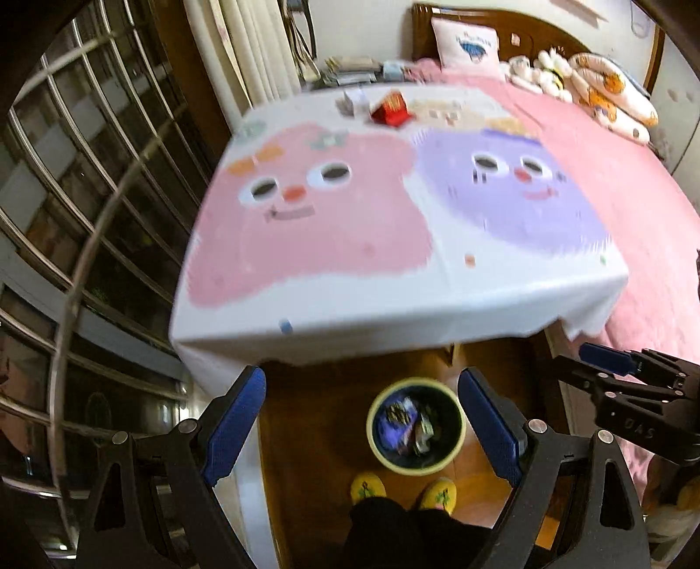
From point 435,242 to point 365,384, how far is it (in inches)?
26.26

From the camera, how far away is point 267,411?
33.55 inches

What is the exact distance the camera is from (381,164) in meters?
0.393

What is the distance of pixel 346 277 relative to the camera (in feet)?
1.010

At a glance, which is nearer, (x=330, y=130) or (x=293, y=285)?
(x=293, y=285)

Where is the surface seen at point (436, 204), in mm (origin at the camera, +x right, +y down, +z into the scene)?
(110, -128, 346)

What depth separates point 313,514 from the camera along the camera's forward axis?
2.219 feet

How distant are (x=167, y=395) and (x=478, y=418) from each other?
29.75 inches

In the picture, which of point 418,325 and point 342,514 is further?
point 342,514

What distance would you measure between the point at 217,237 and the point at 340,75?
1289mm

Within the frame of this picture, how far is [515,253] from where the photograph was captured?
0.303m

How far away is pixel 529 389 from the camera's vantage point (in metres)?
0.789

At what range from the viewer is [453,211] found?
0.338 m

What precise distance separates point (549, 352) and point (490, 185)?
532 mm

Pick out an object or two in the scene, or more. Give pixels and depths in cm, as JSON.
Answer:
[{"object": "round waste bin", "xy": [414, 427], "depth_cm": 69.4}, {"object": "red packet", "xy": [392, 110], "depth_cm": 43.8}]

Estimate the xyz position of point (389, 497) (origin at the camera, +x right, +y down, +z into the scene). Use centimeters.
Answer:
(10.5, 64.0, 69.2)

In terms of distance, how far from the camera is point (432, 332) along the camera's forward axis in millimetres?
338
